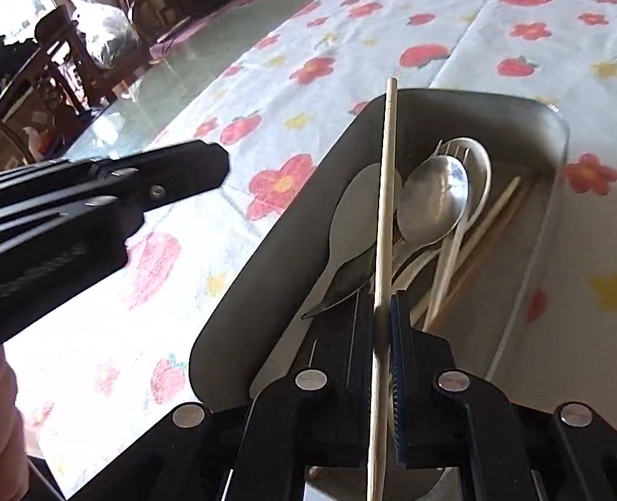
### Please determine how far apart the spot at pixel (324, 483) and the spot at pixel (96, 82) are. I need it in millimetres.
about 1520 mm

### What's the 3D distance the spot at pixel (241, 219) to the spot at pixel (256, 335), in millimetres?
about 122 mm

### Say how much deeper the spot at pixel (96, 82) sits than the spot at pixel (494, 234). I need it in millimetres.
about 1021 mm

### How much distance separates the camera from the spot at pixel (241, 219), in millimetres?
about 301 mm

